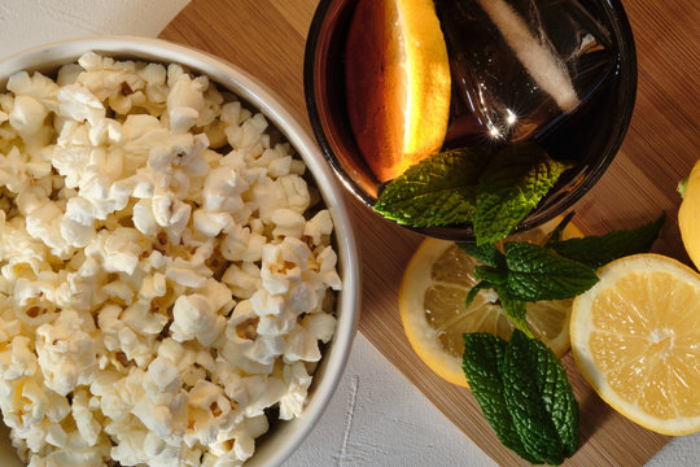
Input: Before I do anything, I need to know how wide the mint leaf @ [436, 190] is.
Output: 2.1cm
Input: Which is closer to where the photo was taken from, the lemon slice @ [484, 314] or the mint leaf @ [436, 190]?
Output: the mint leaf
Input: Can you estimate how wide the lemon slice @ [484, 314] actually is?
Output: 6.0cm
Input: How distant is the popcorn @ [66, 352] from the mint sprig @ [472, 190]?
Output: 13.0cm
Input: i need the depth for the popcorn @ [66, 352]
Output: 31.4cm
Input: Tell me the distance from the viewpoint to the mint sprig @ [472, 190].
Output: 33.7cm
